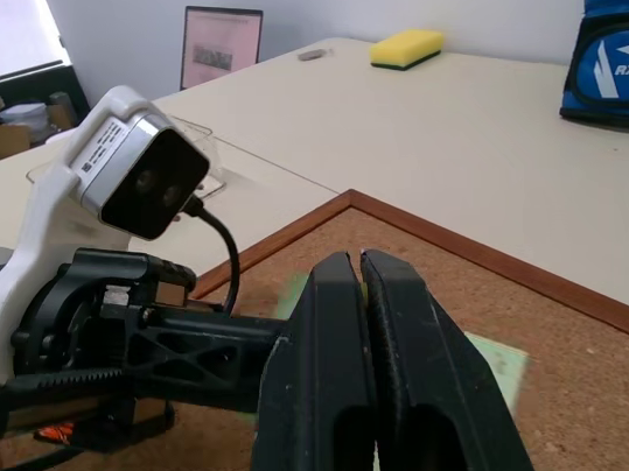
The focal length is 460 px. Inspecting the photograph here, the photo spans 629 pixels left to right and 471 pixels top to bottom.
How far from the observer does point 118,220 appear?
0.162 meters

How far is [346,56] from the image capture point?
29.54 inches

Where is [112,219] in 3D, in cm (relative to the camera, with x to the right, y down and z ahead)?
(-7.1, -0.6, 16.0)

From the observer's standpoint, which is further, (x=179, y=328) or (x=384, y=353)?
(x=179, y=328)

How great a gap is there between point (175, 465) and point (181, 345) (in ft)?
0.304

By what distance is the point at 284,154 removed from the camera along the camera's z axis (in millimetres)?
473

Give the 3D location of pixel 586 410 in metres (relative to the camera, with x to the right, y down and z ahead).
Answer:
(0.115, 0.074, 0.195)

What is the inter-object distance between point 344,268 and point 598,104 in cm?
43.6

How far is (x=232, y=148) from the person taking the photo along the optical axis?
0.507 m

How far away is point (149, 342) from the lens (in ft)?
0.464

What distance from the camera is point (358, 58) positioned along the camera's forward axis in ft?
2.382

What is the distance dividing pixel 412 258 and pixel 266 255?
0.098 meters

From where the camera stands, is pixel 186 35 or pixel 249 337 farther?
pixel 186 35

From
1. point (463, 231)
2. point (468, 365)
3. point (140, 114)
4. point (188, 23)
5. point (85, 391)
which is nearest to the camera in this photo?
point (468, 365)

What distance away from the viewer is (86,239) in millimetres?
166

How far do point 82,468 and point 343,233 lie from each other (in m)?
0.204

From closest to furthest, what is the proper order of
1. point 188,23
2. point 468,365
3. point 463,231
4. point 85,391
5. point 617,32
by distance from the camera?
point 468,365 < point 85,391 < point 463,231 < point 617,32 < point 188,23

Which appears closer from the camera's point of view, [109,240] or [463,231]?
[109,240]

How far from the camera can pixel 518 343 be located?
22.8cm

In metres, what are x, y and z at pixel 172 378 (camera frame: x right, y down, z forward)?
(-0.043, 0.043, 0.139)

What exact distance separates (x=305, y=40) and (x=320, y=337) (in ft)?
3.078

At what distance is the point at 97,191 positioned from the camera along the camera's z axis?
0.153 m

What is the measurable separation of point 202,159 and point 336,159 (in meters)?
0.279
